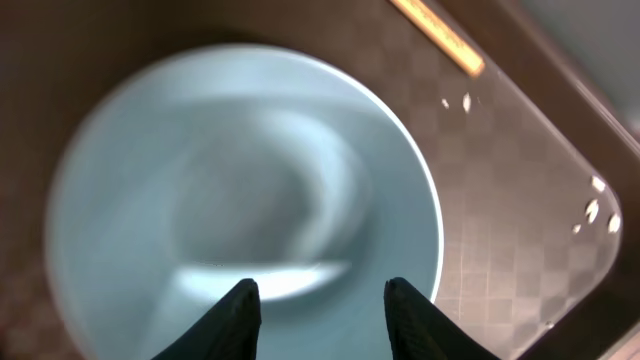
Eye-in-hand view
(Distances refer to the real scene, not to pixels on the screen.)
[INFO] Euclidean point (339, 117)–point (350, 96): 0.01 m
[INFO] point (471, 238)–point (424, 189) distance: 0.03 m
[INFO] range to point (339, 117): 0.14 m
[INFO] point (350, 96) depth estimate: 0.14 m
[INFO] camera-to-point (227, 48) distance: 0.14 m
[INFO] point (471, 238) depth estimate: 0.15 m
